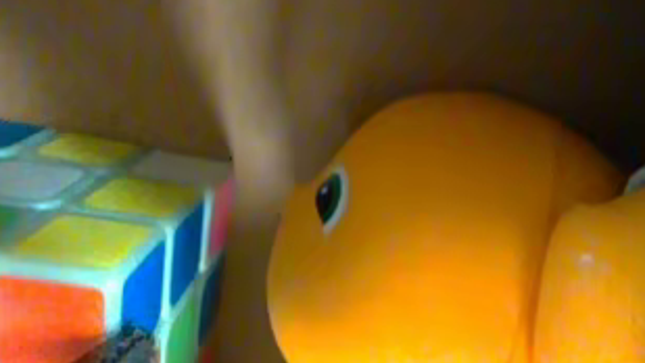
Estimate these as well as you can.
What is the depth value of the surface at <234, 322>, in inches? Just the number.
6.4
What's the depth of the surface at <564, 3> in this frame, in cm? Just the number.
12.9
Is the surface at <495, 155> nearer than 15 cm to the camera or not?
yes
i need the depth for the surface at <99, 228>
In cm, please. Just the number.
11.2
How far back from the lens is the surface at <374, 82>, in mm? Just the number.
140
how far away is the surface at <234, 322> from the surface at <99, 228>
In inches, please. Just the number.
2.3
